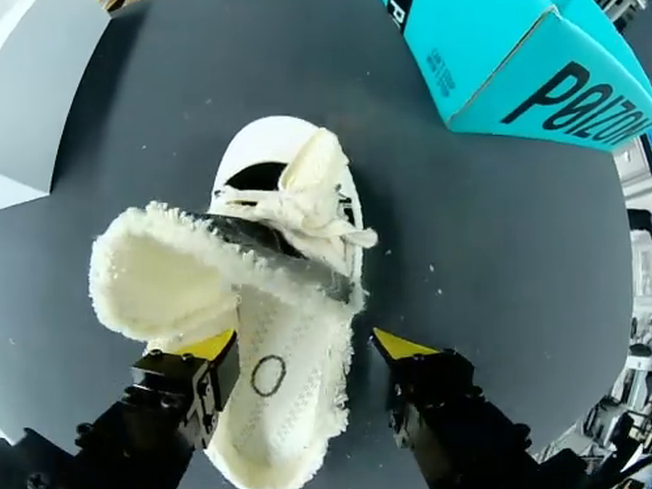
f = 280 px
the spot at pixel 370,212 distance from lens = 20.4 cm.
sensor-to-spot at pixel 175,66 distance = 20.5 cm.
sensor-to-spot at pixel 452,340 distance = 19.8 cm.
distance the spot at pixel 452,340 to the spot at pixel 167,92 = 33.5 cm.
